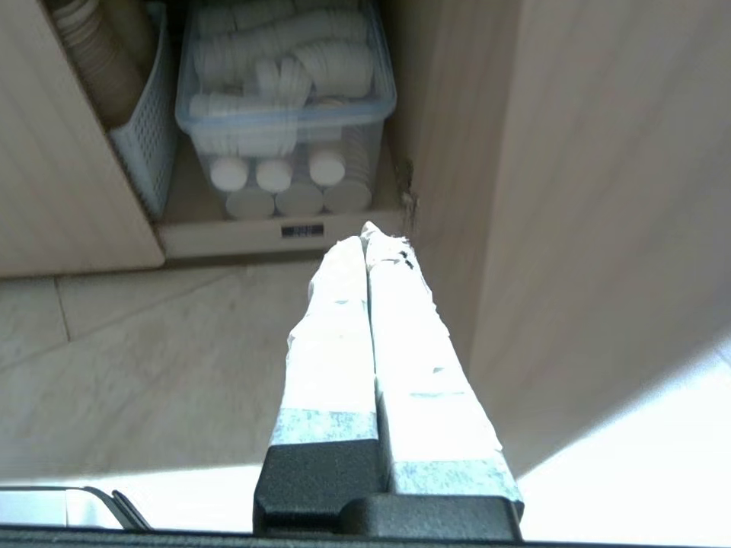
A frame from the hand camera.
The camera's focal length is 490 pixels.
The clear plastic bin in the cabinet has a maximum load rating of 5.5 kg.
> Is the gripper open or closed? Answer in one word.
Closed
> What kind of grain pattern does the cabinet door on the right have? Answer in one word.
Wood
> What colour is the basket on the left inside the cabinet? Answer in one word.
White
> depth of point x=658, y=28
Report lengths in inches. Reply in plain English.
Point x=658, y=28 sits about 10.1 inches away.
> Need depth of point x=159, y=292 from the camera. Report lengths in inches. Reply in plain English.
It's roughly 33.0 inches from the lens.
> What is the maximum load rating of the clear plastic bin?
The clear plastic bin is rated for a maximum load of 5.5 kg.
